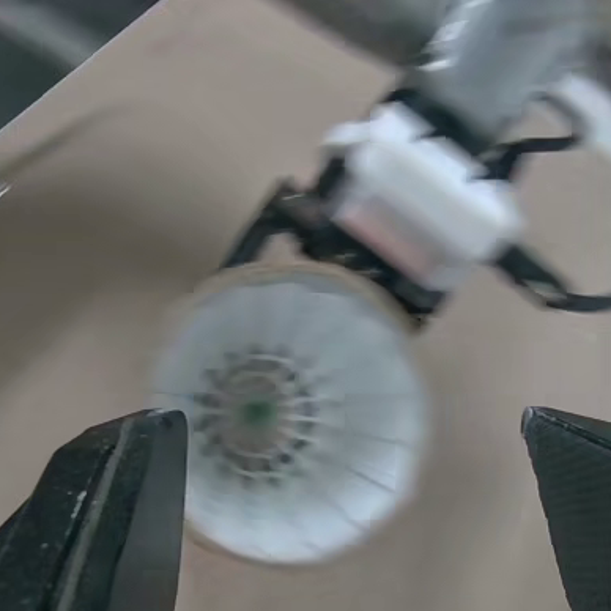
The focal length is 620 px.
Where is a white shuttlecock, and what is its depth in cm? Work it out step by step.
Pixel: (287, 407)
Endpoints: (255, 266), (330, 556)
Apparent size = √((330 - 255)² + (556 - 266)²) = 300 px
Physical size ≈ 7.1 cm
Depth = focal length × physical size / apparent size = 620 × 7.1 / 300 = 14.7 cm
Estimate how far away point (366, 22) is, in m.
0.231
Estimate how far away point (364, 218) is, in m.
0.169
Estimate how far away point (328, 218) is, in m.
0.183
